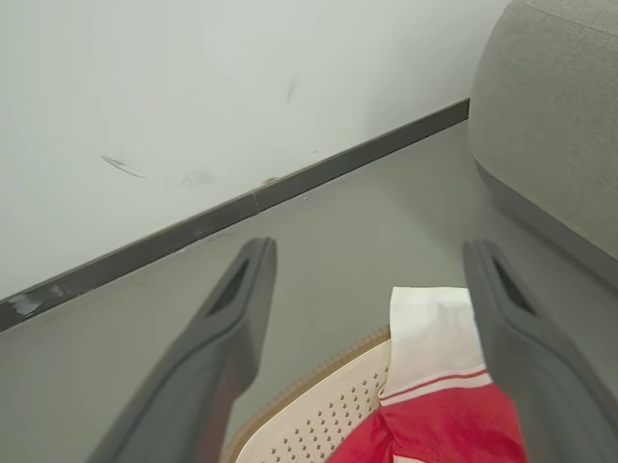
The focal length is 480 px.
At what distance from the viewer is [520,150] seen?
56.9 cm

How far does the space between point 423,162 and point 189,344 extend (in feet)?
2.698

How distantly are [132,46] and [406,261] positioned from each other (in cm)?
46.8

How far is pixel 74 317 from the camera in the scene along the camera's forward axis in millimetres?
748

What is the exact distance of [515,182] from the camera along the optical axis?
612 millimetres

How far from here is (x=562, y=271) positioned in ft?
2.108

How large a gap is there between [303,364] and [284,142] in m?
0.356

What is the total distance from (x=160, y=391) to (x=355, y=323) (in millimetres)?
593

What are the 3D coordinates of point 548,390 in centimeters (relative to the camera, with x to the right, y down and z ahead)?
(3.4, 2.3, 6.5)

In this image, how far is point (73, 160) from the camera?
2.166 feet

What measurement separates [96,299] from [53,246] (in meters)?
0.100

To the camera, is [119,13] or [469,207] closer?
[119,13]

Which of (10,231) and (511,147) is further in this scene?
(10,231)

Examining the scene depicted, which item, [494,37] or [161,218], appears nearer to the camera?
[494,37]

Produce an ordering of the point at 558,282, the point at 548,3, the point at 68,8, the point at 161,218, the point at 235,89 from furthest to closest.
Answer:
the point at 161,218 > the point at 235,89 > the point at 558,282 > the point at 68,8 > the point at 548,3

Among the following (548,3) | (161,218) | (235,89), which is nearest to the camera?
(548,3)

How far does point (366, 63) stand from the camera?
76.3 cm

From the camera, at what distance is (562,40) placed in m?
0.461

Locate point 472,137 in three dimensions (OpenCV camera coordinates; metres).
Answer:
(0.239, -0.136, 0.663)

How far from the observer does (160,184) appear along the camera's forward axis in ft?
2.413

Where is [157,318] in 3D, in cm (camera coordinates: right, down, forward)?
(-21.0, 12.1, 71.9)

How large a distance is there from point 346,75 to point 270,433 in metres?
0.549

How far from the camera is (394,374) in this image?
0.461m
